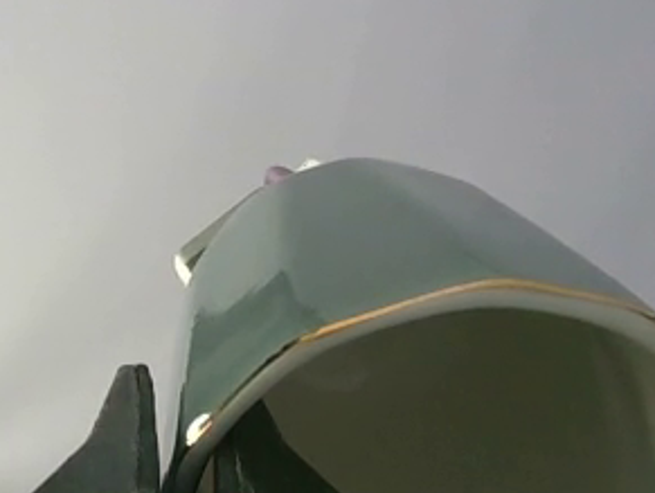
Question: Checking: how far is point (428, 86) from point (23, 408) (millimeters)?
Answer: 542 millimeters

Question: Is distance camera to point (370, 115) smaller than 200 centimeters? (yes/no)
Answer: yes

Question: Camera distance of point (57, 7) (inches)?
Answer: 34 inches

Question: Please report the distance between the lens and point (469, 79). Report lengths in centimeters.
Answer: 86 centimeters

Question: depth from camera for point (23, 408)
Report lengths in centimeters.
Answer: 93 centimeters

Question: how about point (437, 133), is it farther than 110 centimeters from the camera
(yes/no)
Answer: no

